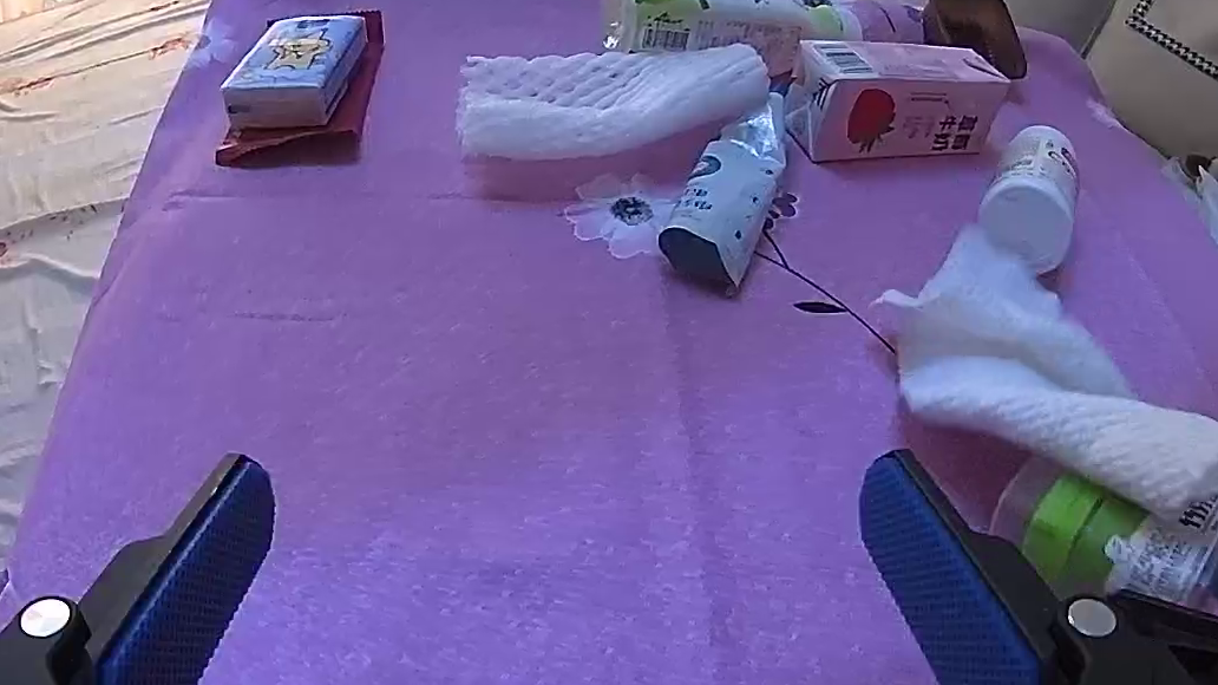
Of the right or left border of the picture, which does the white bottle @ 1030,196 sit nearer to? Right
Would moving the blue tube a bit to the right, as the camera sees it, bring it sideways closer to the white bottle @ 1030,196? Yes
